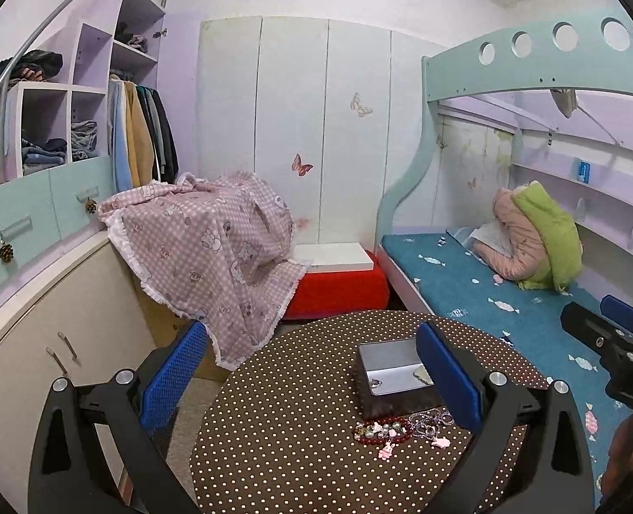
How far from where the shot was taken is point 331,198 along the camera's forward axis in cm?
157.6

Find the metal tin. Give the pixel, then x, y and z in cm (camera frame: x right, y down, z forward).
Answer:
[391, 373], at (11.9, 18.6, 37.9)

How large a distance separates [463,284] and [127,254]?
146.9 centimetres

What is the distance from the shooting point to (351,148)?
1.456m

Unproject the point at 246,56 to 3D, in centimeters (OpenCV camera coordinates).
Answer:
(-39.5, -114.4, 114.0)

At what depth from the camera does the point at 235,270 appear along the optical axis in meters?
0.876

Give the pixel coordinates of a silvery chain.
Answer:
[431, 422]

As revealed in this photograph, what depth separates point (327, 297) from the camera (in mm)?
1431

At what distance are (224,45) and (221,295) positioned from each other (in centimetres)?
139.0

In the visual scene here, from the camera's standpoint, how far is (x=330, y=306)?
4.788ft

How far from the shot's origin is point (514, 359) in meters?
0.367

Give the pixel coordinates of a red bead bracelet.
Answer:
(382, 430)

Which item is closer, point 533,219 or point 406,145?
point 533,219

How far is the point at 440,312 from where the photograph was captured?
0.978 meters

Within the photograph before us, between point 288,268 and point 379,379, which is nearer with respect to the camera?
point 379,379

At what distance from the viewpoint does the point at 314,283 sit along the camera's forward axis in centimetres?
138.3

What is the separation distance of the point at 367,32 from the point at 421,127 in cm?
70.6

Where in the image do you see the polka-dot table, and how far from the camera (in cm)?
[285,434], 28.1 cm

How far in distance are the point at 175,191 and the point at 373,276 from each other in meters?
1.083

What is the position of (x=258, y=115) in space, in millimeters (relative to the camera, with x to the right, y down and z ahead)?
(-326, -799, 1314)

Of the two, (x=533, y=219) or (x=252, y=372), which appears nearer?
(x=252, y=372)
